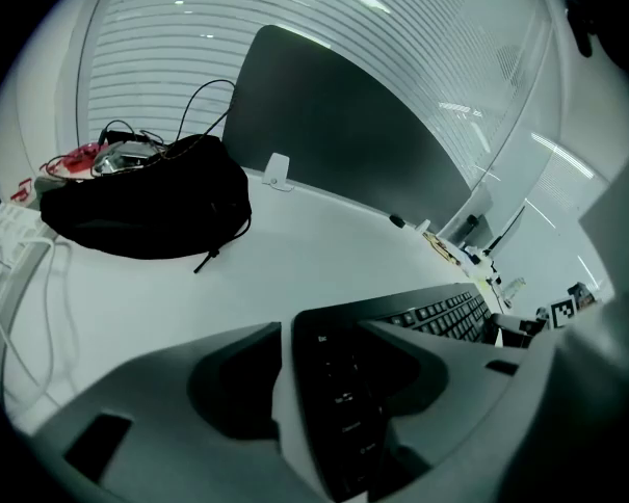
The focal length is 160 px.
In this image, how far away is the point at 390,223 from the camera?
414 mm

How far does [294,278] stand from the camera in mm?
157

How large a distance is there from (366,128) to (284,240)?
0.861 feet

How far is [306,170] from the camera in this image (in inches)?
11.23

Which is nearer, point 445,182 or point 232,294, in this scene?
point 232,294

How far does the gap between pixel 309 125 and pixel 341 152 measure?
0.081 meters

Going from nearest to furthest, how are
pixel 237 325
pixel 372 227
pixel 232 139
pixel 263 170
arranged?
pixel 237 325
pixel 232 139
pixel 263 170
pixel 372 227

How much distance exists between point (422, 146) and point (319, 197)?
28.0 centimetres

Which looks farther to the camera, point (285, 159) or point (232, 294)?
point (285, 159)

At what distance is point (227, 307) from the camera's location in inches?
4.36

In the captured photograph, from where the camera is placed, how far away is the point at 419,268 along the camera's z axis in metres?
0.295

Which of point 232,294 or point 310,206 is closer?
point 232,294

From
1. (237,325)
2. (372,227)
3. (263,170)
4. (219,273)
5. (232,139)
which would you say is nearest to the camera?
(237,325)

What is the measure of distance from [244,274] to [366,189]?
1.083 ft

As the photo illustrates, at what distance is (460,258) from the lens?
50.4 cm

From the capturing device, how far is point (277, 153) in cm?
24.7

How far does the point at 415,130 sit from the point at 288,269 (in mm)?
383

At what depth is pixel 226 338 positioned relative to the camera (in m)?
0.063

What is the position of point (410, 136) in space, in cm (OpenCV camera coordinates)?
(20.7, -25.1, 25.9)

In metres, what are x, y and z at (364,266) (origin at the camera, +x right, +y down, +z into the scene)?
(0.071, 0.022, 0.217)

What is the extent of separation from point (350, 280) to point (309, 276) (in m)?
0.055

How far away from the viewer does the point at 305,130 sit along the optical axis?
22.7 centimetres

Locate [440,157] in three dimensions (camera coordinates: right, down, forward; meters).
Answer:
(0.332, -0.249, 0.305)
